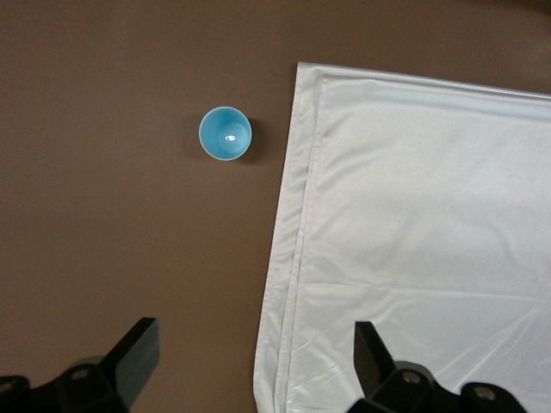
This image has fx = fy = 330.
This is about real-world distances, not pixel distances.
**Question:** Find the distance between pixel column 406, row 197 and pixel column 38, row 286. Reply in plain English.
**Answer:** They're about 675 millimeters apart.

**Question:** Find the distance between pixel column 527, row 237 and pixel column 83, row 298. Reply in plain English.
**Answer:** They're about 802 millimeters apart.

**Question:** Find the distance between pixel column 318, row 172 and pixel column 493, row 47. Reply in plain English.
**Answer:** They're about 349 millimeters apart.

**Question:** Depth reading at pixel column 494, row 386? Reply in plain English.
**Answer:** Pixel column 494, row 386 sits about 98 millimeters away.

